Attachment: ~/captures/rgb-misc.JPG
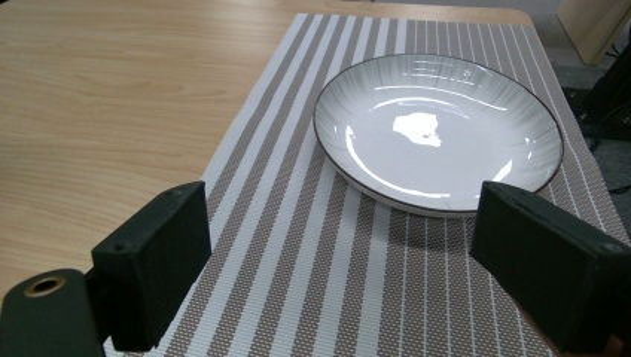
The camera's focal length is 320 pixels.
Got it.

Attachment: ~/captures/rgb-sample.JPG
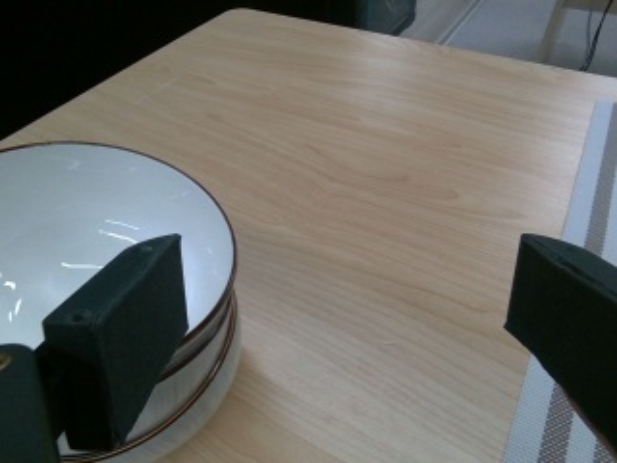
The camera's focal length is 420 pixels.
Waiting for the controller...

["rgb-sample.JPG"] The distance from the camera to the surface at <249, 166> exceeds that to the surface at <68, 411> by 0.30 m.
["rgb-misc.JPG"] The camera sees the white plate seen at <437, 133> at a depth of 0.28 m.
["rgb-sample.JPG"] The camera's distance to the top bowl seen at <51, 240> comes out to 0.18 m.
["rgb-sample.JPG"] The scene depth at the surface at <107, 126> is 0.42 m.
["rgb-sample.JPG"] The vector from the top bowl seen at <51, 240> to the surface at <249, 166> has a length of 0.20 m.
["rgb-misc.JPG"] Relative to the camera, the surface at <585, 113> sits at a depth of 1.23 m.
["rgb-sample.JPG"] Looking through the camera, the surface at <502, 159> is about 0.35 m away.
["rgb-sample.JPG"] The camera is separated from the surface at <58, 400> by 0.06 m.
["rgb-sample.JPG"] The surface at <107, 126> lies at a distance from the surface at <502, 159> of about 0.38 m.
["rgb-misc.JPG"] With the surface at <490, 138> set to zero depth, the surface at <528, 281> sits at -0.19 m.
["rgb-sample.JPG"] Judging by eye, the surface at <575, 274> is 0.08 m from the camera.
